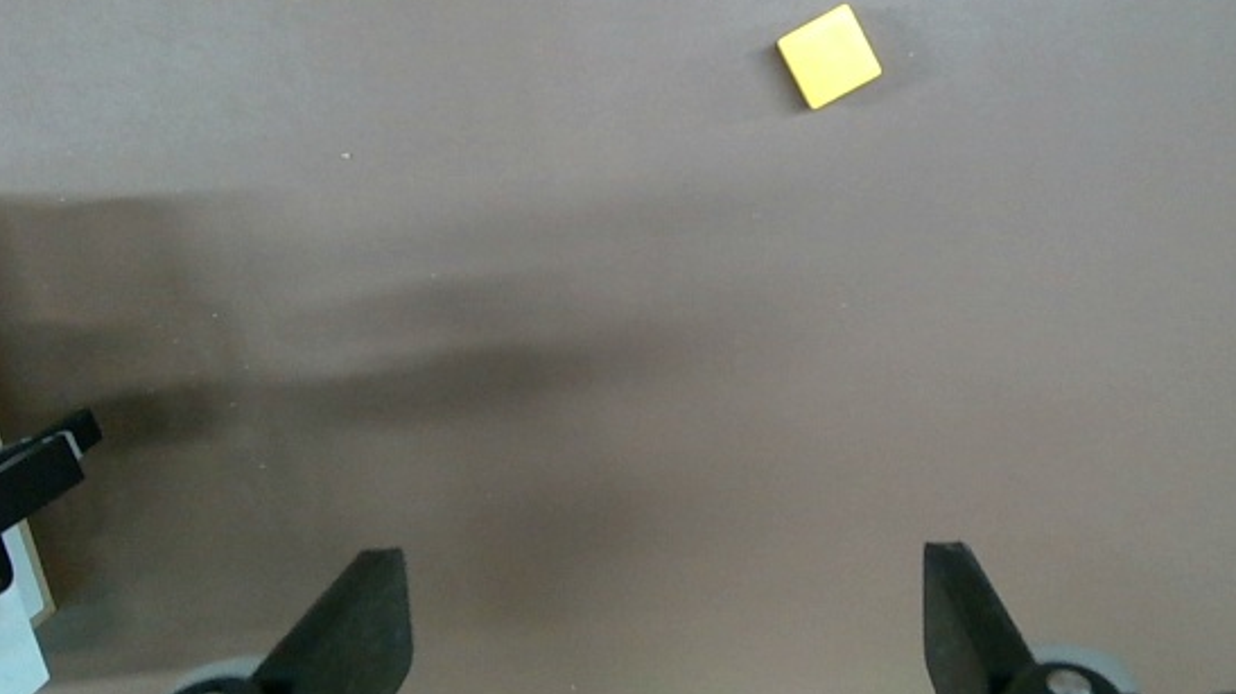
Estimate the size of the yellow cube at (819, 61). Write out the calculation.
Real size ≈ 5.0 cm
Endpoints: (794, 75), (864, 38)
Apparent size = √((864 - 794)² + (75 - 38)²) = 79 px
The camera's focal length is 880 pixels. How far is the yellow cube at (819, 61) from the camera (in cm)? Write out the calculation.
Distance = focal length · real size / apparent size = 880 · 5.0 / 79 = 55.7 cm
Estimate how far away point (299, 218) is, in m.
0.63
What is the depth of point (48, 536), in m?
0.69
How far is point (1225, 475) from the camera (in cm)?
63.6
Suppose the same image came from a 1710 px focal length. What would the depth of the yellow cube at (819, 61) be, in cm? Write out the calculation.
Distance = focal length · real size / apparent size = 1710 · 5.0 / 79 = 108.2 cm
